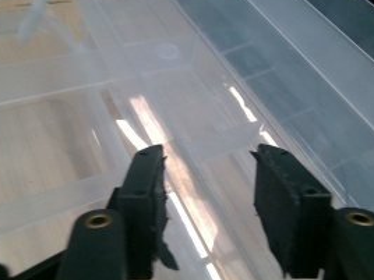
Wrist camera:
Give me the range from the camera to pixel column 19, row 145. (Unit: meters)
About 0.321 m.
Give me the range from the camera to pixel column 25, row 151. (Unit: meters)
About 0.317 m.
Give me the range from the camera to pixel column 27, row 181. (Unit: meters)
About 0.288 m.
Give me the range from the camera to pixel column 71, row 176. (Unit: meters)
About 0.302 m.
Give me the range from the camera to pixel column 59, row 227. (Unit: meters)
About 0.260 m.
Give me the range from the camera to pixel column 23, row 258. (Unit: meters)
About 0.241 m.
